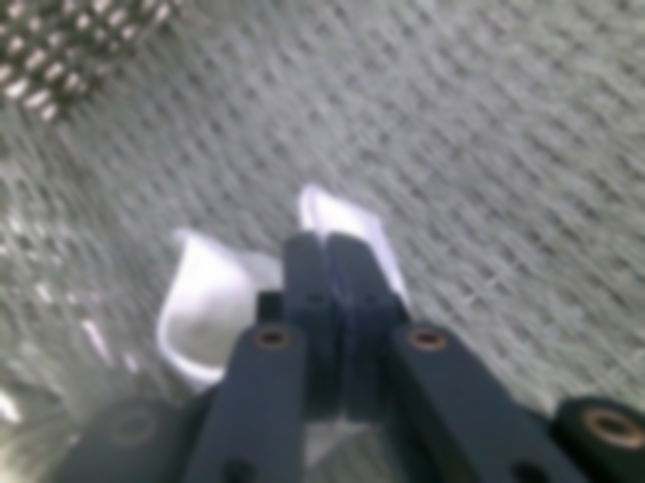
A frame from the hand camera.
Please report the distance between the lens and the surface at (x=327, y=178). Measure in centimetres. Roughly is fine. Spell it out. Nineteen centimetres.
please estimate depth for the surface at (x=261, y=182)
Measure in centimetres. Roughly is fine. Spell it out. Nineteen centimetres.
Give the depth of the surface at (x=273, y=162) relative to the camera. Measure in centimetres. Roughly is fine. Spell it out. Nineteen centimetres.
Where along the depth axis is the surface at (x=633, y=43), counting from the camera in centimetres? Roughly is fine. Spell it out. Seventeen centimetres.
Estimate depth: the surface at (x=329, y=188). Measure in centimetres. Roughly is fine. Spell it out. Eighteen centimetres.
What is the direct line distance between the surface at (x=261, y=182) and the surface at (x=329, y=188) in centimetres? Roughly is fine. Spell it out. Three centimetres.
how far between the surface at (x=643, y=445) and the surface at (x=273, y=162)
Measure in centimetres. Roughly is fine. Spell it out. Sixteen centimetres.
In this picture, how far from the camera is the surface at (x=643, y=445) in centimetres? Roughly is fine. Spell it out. Six centimetres.
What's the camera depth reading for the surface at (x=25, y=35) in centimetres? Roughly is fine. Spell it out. Sixteen centimetres.
